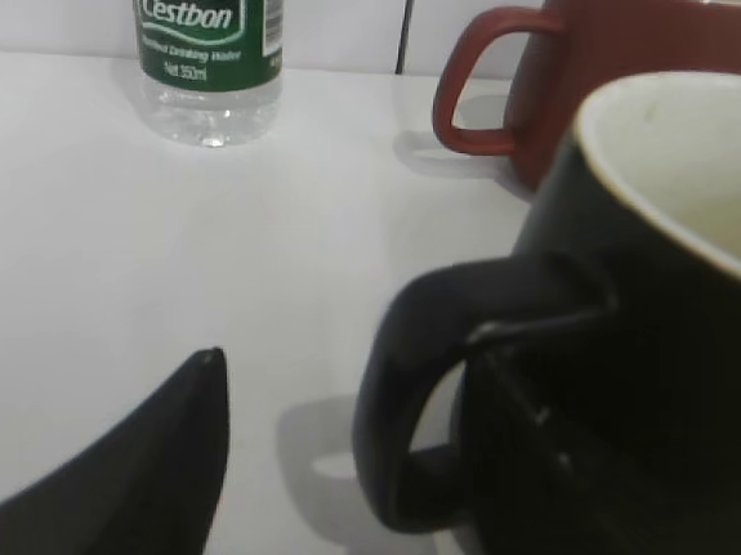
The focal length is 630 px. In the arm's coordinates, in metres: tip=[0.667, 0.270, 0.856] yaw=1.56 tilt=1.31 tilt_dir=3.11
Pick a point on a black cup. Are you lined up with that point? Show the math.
Black cup: pixel (596, 442)
Where the gripper would land if it went straight down: (325, 494)
Offset right in the image ~ 0.031 m
Offset up in the image ~ -0.027 m (measured parallel to the ground, though from here the point appears above the landing spot)
Image right, in the arm's axes = (cos(yaw), sin(yaw)) = (cos(1.56), sin(1.56)) = (0.011, 1.000)
Image up, in the arm's axes = (-sin(yaw), cos(yaw)) = (-1.000, 0.011)
Move = offset right * image right + offset up * image up = 0.031 * (0.011, 1.000) + (-0.027) * (-1.000, 0.011) = (0.027, 0.031) m
New position = tip + move = (0.667, 0.270) + (0.027, 0.031) = (0.694, 0.301) m
Distance to move = sqrt(0.027**2 + 0.031**2) = 0.041 m
Lined up (within 0.02 m)? 0.041 >= 0.02, so no
